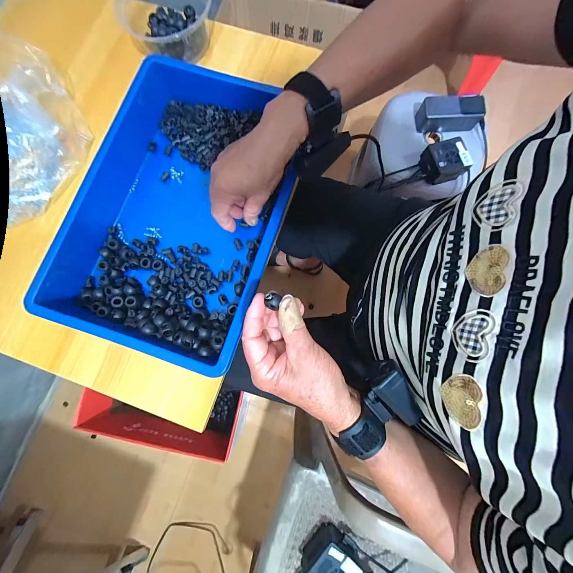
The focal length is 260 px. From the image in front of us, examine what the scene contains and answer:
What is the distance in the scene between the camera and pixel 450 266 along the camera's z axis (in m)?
0.209

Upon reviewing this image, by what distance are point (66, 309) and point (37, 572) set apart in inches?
35.51

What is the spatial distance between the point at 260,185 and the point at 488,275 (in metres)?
0.222

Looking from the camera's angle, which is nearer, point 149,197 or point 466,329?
point 466,329

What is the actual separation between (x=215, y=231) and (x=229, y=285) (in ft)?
0.279

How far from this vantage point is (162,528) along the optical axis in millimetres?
752

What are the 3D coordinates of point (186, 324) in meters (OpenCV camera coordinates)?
(-0.122, 0.047, 0.311)

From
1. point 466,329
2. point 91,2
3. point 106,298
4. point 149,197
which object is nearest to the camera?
point 466,329

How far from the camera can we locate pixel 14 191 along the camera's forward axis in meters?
0.344

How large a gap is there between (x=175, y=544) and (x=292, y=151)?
1065 millimetres

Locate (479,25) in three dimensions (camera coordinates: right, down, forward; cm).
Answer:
(15.5, -21.0, 20.6)

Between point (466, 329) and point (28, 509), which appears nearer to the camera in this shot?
point (466, 329)

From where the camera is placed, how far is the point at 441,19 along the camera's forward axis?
213 millimetres

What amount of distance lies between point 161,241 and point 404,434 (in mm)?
381

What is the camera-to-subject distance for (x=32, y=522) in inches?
28.67

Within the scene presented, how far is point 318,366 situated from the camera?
222 mm

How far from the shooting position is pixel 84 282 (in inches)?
13.60

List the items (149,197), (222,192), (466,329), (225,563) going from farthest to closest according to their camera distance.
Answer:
(225,563) → (149,197) → (222,192) → (466,329)

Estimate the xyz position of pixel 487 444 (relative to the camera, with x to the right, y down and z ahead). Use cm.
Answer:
(12.7, 10.0, 16.1)

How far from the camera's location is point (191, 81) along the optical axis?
360mm

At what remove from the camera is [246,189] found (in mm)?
279

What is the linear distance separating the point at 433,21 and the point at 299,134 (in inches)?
5.34
